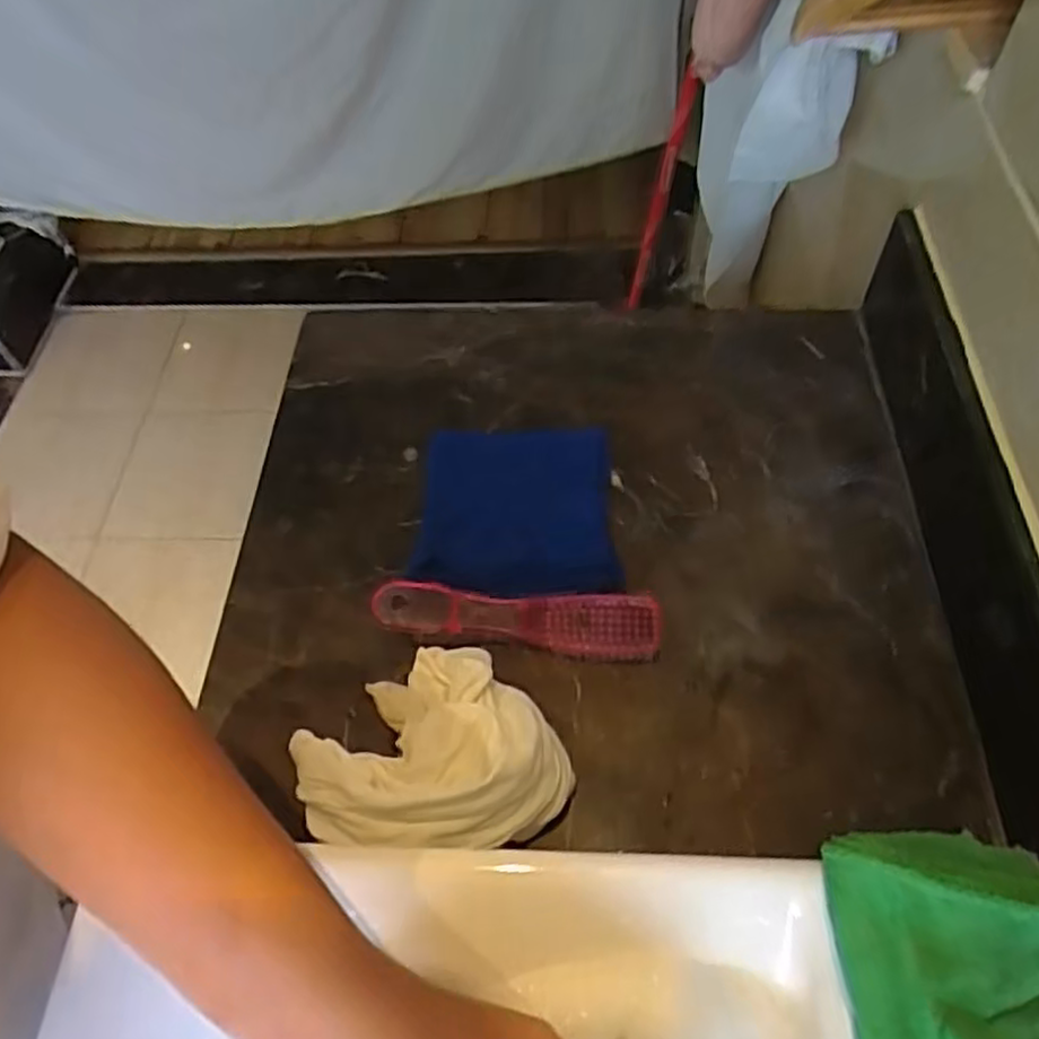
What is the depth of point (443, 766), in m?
0.421
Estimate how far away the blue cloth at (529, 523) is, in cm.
58.1
